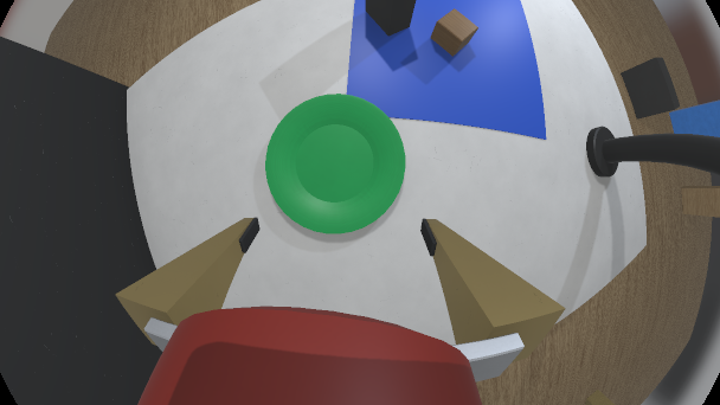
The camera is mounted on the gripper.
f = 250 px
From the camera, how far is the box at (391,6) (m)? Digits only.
0.230
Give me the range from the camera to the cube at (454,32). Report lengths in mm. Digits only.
252
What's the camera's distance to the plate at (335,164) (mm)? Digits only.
304
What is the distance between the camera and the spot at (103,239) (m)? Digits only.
0.230
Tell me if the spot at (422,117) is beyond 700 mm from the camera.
no
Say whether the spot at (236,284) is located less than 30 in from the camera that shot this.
yes
